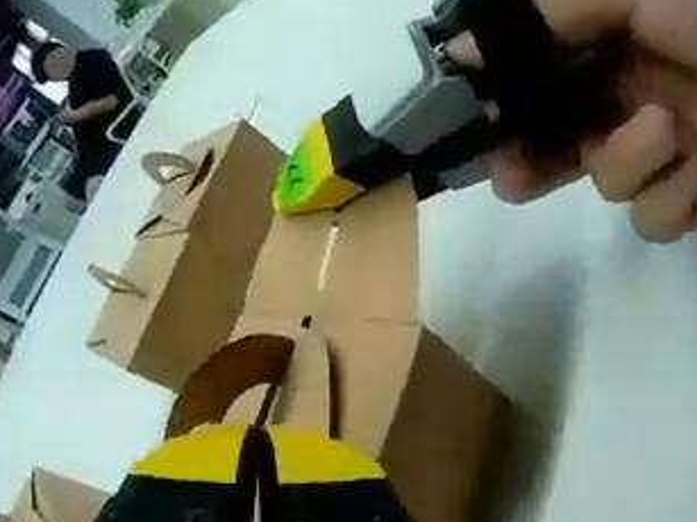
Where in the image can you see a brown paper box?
[380,330]

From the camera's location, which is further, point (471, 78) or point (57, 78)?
point (57, 78)

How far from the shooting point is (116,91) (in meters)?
2.152

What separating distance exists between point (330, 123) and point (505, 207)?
0.128 meters

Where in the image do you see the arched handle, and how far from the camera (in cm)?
(232,386), 15.4 cm

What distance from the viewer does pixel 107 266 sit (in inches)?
25.29

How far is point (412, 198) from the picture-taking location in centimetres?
16.3

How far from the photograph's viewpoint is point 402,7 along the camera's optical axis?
43.4 centimetres

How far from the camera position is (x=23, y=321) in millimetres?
2108

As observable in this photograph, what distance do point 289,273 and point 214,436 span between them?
9.0cm

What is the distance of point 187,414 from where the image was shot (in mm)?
149

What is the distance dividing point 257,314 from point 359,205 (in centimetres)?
5.9

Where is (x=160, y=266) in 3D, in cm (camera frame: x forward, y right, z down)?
(29.6, -12.2, 0.5)

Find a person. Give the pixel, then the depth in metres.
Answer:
(91, 89), 2.124 metres

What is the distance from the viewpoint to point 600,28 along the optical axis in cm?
11.2

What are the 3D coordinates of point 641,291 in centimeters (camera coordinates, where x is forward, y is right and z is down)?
(17.9, 12.7, 1.6)

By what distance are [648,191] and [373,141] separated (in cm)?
9.1

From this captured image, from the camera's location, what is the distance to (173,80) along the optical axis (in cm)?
101.5

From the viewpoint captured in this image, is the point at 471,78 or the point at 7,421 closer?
the point at 471,78

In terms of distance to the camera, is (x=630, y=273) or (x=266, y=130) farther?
(x=266, y=130)
